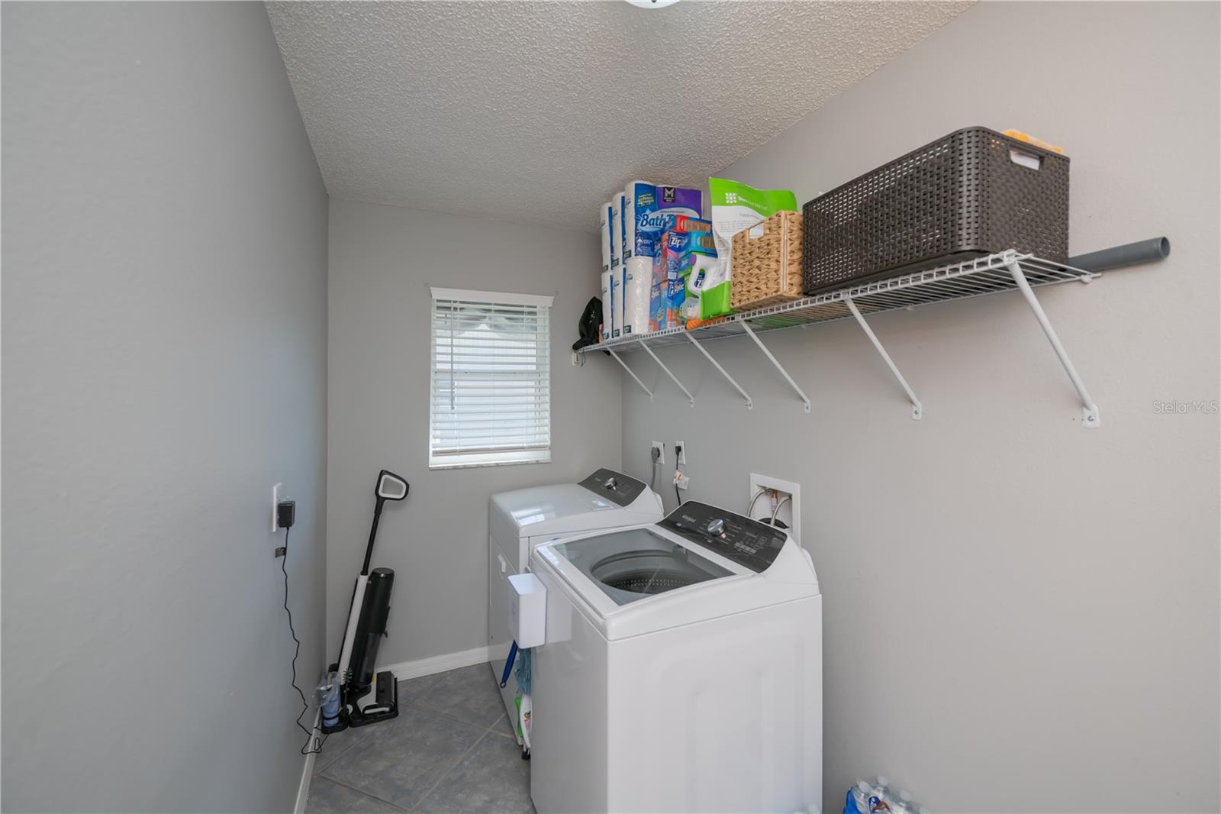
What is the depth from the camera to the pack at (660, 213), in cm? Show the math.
Edge pixels: (624, 217), (702, 217)
Actual size across the line of sight ≈ 34.1 cm
Apparent size = 702 − 624 = 78 px
Focal length ≈ 470 px
Distance = focal length × actual size / apparent size = 470 × 34.1 / 78 = 205.5 cm
